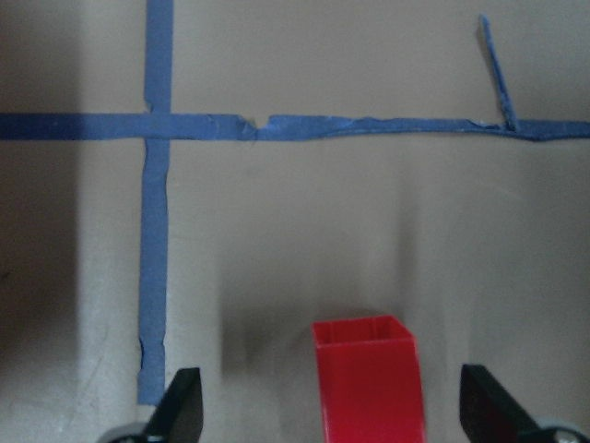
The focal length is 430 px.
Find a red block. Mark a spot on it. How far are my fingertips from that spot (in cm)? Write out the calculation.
Where the fingertips would meet: pixel (329, 379), depth ≈ 16.0 cm
Red block: pixel (367, 359), depth ≈ 13.1 cm
Forward = object depth - fingertip depth = 13.1 - 16.0 = -2.9 cm
Right of the fingertips ≈ 1.0 cm
Down from the fingertips ≈ -1.7 cm
Straight-line distance = √(forward² + right² + down²) = √((-2.9)² + 1.0² + (-1.7)²) = 3.5 cm
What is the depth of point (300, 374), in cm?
16.1
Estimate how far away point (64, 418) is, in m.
0.16
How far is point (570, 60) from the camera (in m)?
0.17
